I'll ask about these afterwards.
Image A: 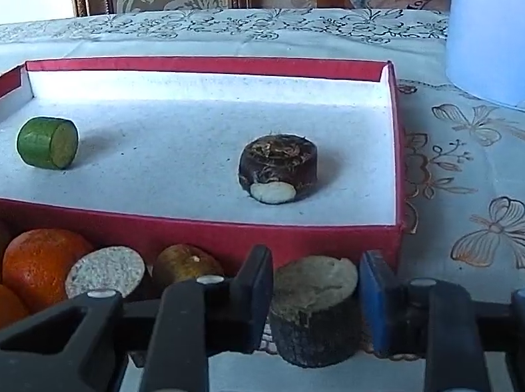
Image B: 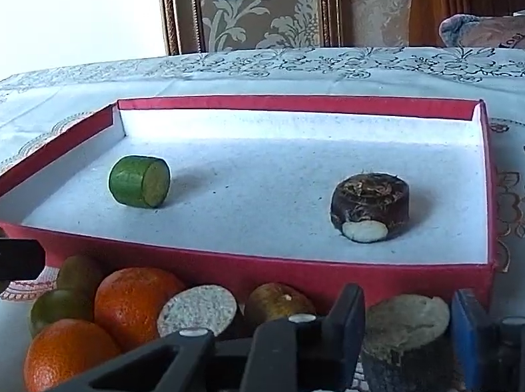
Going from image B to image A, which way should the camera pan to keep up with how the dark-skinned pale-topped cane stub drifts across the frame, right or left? left
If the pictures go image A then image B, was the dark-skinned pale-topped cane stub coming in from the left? yes
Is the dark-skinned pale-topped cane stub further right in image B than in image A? yes
